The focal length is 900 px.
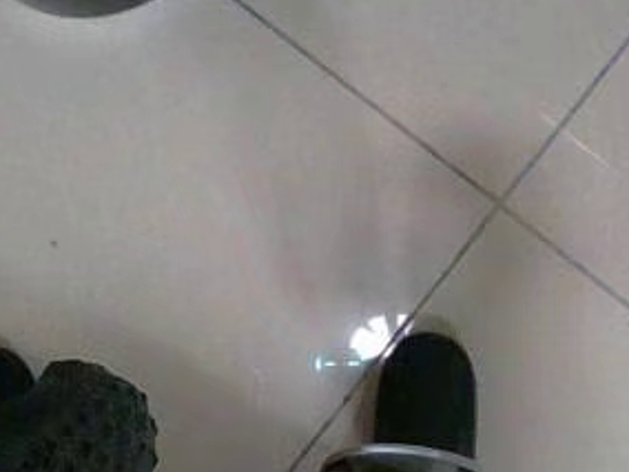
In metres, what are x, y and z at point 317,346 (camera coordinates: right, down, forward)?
(0.002, 0.078, 0.619)

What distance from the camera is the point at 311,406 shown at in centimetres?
61.9

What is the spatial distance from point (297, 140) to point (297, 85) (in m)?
0.038

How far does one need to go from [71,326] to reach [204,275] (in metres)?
0.103

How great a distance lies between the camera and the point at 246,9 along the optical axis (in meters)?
0.640

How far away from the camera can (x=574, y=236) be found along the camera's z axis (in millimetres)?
601

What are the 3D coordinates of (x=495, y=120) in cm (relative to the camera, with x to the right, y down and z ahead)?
(12.3, -7.7, 61.1)

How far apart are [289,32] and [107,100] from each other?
136 millimetres

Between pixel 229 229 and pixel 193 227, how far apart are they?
2.5 cm

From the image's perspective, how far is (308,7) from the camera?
63.3 centimetres

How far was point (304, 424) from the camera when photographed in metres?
0.619

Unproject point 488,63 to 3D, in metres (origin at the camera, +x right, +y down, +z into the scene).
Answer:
(0.118, -0.116, 0.613)

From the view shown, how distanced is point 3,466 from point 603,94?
0.581 m

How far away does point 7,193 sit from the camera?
2.141ft

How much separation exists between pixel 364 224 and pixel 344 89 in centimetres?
9.4

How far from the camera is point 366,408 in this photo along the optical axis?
2.011 ft

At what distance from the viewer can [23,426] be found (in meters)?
0.084

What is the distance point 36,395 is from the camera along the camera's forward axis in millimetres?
93
